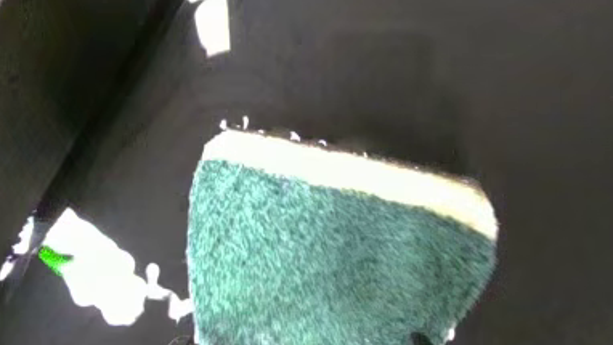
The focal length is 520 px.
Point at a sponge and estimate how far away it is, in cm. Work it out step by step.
Pixel: (342, 238)
Edge pixels: (193, 298), (475, 298)
Apparent span = 475 - 193 = 282 px
Real span ≈ 5.2 cm
Distance from the camera = focal length × real span / apparent span = 520 × 5.2 / 282 = 9.6 cm
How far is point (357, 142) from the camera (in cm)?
11.7
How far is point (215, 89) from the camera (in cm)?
11.8
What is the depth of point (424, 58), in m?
0.112
